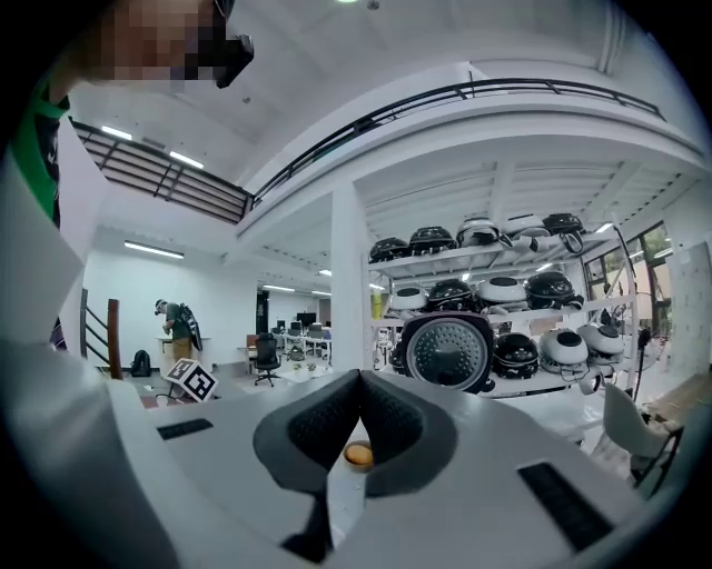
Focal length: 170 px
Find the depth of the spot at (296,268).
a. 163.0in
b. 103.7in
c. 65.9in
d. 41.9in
a
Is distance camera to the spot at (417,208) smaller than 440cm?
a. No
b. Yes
b
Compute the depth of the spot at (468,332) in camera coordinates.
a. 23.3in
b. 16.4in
b
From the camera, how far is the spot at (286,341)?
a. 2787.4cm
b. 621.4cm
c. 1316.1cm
b
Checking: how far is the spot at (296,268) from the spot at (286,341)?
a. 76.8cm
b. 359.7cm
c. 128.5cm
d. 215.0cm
b
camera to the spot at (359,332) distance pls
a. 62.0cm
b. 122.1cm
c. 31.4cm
b
